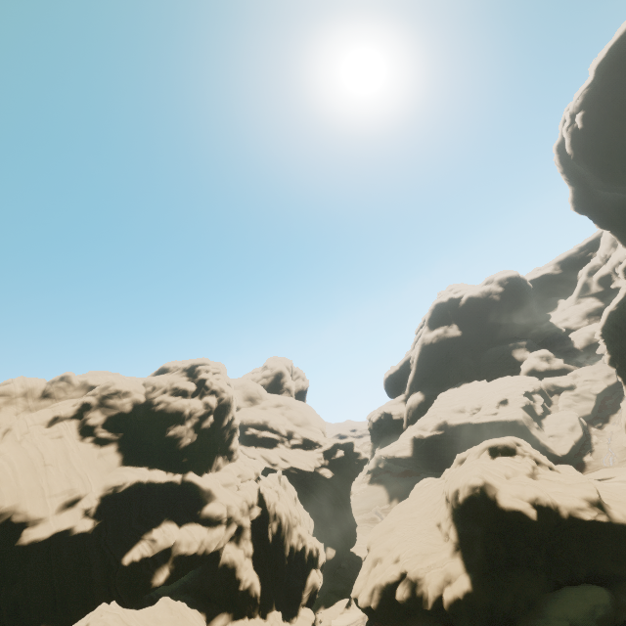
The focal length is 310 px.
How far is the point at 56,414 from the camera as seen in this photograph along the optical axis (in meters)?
38.5

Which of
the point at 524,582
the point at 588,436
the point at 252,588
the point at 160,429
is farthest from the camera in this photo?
the point at 588,436

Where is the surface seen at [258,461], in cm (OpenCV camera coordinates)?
(-791, 2160, 4562)

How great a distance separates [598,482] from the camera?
40.3 metres

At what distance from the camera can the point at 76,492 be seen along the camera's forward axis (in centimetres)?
3083

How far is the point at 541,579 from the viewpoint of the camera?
25.2m

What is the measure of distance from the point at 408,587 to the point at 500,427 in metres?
40.5

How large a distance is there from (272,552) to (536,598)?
81.6ft

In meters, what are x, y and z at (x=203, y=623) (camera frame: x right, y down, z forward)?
(-9.21, 26.23, 26.44)

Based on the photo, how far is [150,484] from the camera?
112 ft

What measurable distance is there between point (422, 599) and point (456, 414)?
46.7 m

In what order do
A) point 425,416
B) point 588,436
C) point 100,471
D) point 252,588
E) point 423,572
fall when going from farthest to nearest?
point 425,416 > point 588,436 > point 100,471 > point 252,588 > point 423,572

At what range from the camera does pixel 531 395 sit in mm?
63812

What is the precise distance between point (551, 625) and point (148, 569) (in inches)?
1315

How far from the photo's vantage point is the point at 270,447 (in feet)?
206

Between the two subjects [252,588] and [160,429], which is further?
[160,429]

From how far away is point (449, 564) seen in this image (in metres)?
26.6

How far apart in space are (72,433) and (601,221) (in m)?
72.6

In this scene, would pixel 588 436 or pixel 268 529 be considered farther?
pixel 588 436

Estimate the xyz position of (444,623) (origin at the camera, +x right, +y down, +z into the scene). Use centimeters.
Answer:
(1108, 2615, 2636)

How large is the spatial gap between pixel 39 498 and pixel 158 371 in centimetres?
2553

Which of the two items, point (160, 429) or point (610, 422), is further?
point (610, 422)

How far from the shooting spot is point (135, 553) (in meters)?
29.8
